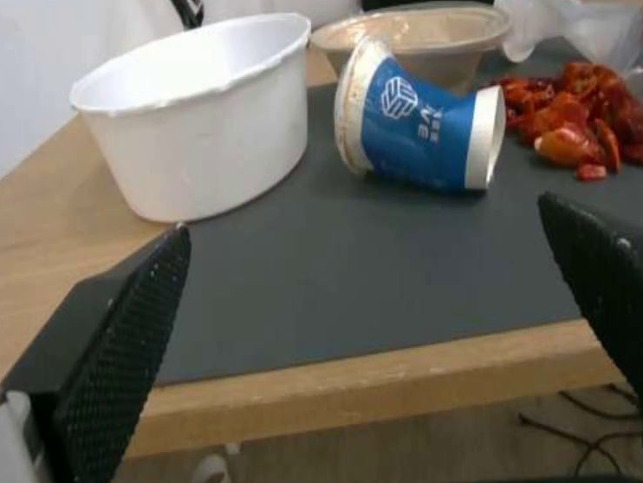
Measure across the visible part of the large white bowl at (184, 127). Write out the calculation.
Actual span ~ 17.9 cm
Endpoints: (103, 154), (305, 87)
Span in the image = sqrt((305 - 103)**2 + (154 - 87)**2) = 213 px
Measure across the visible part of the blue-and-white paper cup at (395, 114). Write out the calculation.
Actual span ~ 13.1 cm
Endpoints: (336, 96), (501, 146)
Span in the image = sqrt((501 - 336)**2 + (146 - 96)**2) = 172 px
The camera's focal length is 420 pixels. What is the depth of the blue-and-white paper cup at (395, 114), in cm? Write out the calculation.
Depth = focal length * actual span / span in the image = 420 * 13.1 / 172 = 32.0 cm
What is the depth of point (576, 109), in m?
0.330
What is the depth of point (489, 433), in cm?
101.9
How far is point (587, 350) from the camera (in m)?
0.206
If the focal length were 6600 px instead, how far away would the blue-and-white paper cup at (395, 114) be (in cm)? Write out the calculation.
Depth = focal length * actual span / span in the image = 6600 * 13.1 / 172 = 502.7 cm
